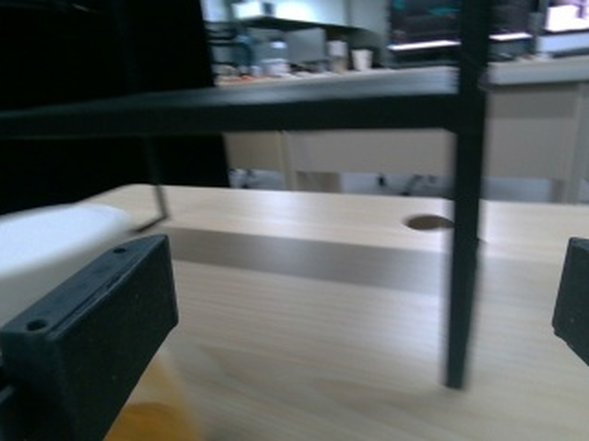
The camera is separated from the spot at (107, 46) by 1.44 m.
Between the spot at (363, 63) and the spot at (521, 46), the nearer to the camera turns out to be the spot at (521, 46).
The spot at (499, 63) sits 1.44 m from the camera.
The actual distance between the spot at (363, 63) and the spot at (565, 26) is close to 0.83 m.
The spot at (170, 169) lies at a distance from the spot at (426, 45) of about 1.17 m.
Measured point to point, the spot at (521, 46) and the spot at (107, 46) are 1.57 m apart.
